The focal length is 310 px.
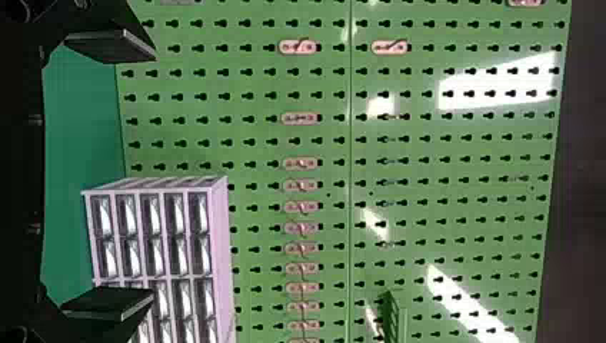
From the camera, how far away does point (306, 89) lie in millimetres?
671

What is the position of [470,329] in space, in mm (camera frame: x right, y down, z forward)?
(433, 400, 784)

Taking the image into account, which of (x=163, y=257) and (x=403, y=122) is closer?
(x=163, y=257)

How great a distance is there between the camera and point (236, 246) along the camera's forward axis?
2.338ft

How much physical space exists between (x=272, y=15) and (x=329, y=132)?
10.78 inches

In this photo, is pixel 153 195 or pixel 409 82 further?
pixel 409 82

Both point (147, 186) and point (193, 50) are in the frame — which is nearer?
point (147, 186)

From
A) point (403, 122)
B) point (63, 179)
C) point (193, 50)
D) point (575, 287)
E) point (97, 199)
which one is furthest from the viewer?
point (575, 287)

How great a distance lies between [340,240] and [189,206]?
1.171 ft

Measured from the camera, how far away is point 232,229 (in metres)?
0.718

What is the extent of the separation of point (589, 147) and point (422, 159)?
0.476 meters

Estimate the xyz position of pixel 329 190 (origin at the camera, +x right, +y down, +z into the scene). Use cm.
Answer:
(6.2, 3.9, 70.7)

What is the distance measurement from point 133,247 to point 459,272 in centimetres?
72.9

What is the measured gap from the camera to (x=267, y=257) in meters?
0.722

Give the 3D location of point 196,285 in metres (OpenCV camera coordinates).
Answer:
(-0.194, 0.205, 0.565)

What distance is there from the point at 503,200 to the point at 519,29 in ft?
1.293

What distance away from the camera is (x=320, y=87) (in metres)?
0.672

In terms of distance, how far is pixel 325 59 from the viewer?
2.179 feet

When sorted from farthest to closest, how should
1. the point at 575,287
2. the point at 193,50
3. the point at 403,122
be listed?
the point at 575,287 → the point at 403,122 → the point at 193,50

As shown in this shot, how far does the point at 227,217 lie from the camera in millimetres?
680

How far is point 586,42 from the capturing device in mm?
754

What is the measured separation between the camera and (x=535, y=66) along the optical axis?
693 millimetres

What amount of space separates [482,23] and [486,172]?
0.334 meters
